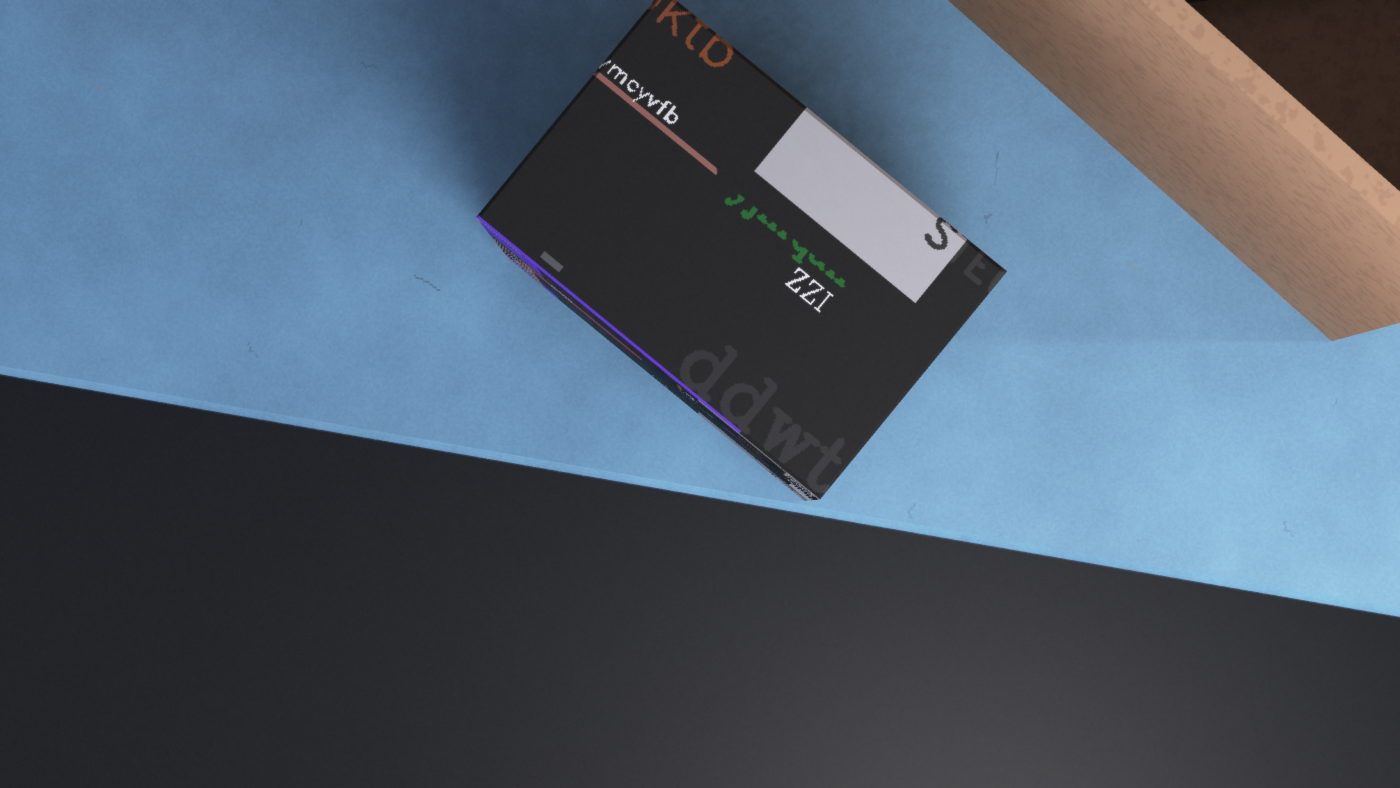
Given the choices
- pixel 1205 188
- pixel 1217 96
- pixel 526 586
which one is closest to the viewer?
pixel 1217 96

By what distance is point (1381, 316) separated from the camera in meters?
1.051

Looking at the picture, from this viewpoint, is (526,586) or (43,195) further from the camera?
(526,586)

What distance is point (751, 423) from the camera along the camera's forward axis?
0.990 m

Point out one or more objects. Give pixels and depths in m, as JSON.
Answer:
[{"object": "box", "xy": [738, 248], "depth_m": 0.991}]

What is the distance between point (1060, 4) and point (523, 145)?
18.2cm

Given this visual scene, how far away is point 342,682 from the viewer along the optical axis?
1856mm

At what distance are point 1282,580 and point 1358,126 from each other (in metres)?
0.112

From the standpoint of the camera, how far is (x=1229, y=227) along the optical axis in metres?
1.116

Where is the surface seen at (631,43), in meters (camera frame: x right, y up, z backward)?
(-0.014, 0.074, -0.992)

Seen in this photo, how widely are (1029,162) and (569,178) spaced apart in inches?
7.64

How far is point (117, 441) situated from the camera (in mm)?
1858

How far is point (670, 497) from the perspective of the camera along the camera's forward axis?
185.7 cm

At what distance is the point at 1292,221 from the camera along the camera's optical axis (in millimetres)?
1031

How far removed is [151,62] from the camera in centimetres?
115.3

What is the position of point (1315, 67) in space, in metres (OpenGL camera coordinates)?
(0.150, 0.079, -1.150)

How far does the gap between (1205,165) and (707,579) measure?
0.814 metres

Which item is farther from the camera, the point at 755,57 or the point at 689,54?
the point at 755,57
